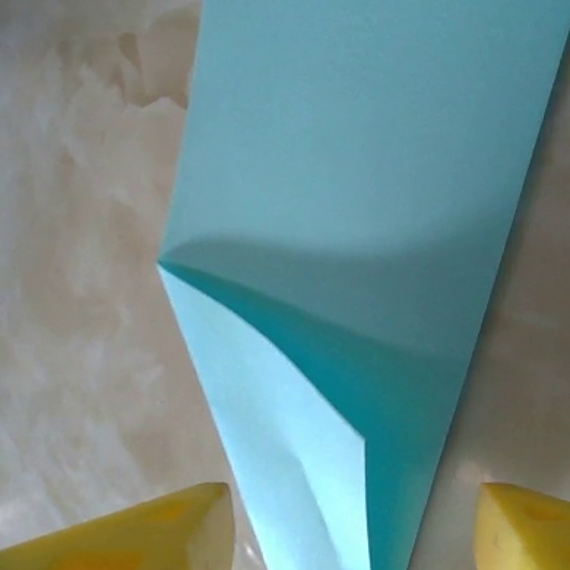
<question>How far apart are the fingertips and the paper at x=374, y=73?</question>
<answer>Approximately 8.7 centimetres.</answer>
